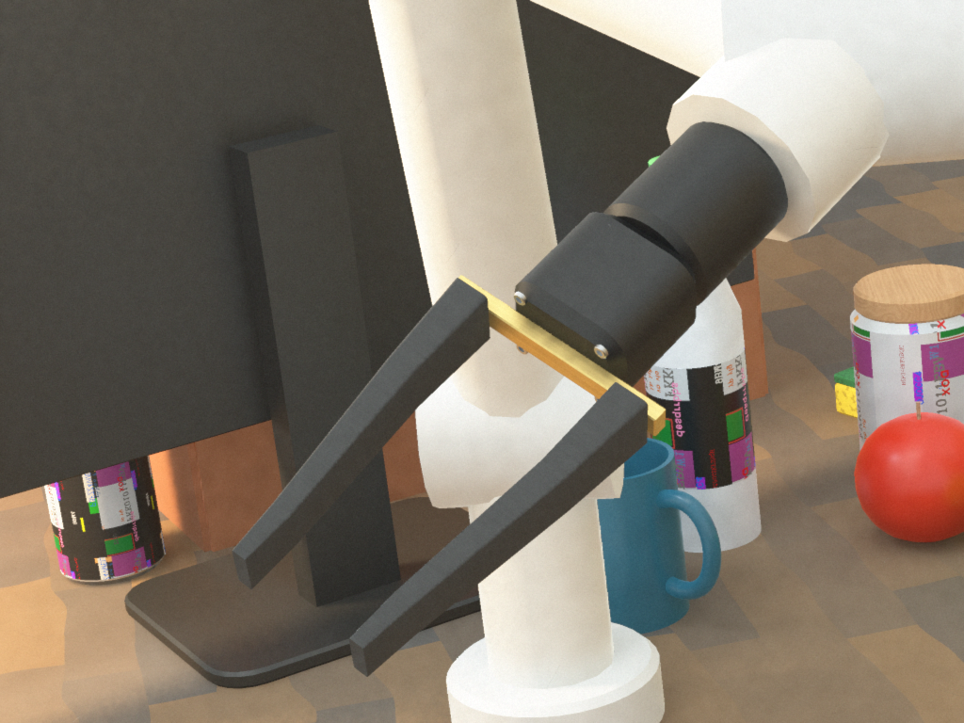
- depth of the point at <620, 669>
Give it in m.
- Approx. 1.27 m.
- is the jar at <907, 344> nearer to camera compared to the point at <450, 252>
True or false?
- False.
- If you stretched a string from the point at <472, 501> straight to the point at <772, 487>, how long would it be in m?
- Approx. 0.38 m.
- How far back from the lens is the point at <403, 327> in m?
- Approx. 1.47 m.
